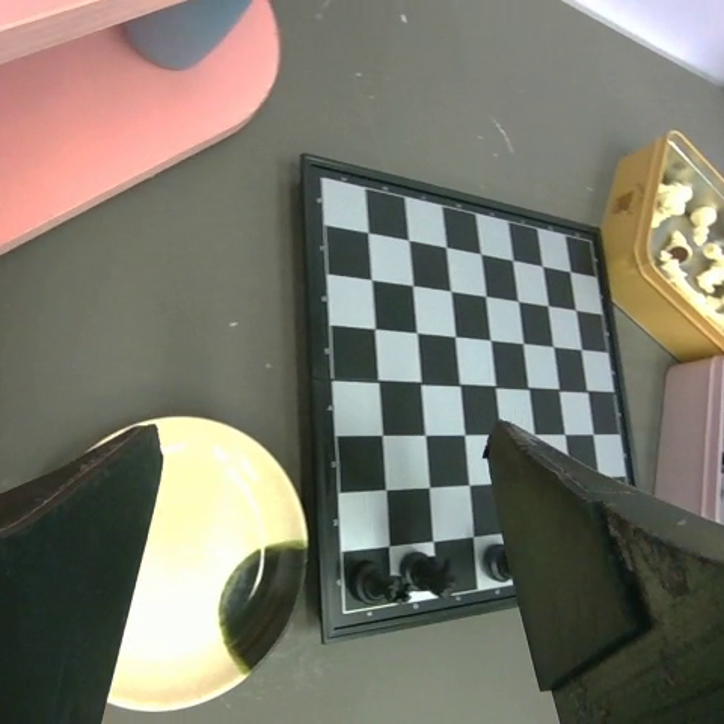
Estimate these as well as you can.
Query: During a right-to-left gripper sweep in the camera's view, is the black chessman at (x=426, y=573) reached before or after the gripper's present spot?
(A) before (B) after
Result: A
Query: If the gripper needs to reach the black chessman, does it go right or left from the camera's viewpoint?
(A) right (B) left
Result: A
Query: Scanning the photo from its left edge to its right, does the centre come after or before the plate at (x=225, y=557)?
(A) before (B) after
Result: B
